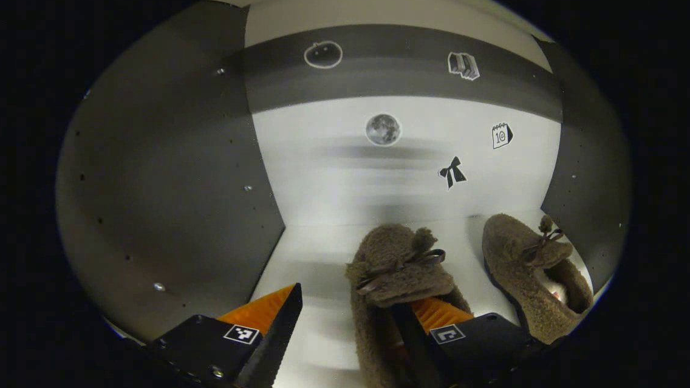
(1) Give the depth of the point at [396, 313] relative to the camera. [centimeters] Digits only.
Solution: 9.6
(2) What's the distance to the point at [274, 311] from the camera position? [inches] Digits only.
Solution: 3.6
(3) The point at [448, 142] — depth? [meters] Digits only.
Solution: 0.201
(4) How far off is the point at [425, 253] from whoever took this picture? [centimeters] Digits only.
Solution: 12.1
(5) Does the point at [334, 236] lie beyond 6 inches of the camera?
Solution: Yes.
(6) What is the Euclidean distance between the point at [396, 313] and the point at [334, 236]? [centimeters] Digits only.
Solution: 17.1
